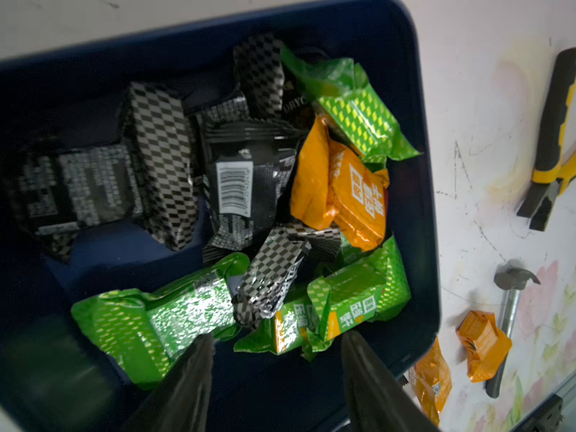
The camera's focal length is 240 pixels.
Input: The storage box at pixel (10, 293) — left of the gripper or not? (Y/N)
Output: Y.
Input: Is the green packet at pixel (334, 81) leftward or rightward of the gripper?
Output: Right.
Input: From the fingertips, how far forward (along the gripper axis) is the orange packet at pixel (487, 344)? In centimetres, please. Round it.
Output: 12 centimetres.
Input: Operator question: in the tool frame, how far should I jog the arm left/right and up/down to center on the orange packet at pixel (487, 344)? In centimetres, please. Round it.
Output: 24 centimetres to the right, 16 centimetres down.
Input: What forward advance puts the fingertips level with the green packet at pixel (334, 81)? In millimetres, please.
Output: 48 millimetres.
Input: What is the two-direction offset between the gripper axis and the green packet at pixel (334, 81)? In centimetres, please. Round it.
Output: 2 centimetres to the right, 9 centimetres up.
